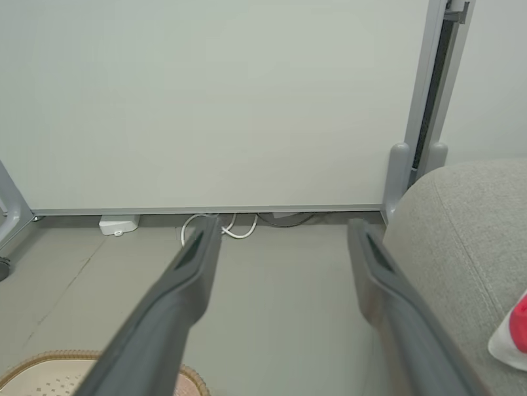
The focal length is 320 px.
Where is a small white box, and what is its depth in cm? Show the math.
Position in the image: (116, 224)
Endpoints: (99, 225), (137, 225)
Size in the image = 137 - 99 = 38 px
Physical size: about 9.8 cm
Depth = focal length * physical size / size in the image = 320 * 9.8 / 38 = 82.5 cm
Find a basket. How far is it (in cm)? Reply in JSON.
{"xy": [29, 395], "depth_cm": 41.9}
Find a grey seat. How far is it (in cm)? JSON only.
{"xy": [491, 217], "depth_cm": 30.9}
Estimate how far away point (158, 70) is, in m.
0.608
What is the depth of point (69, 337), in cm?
61.3
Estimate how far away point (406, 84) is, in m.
0.608
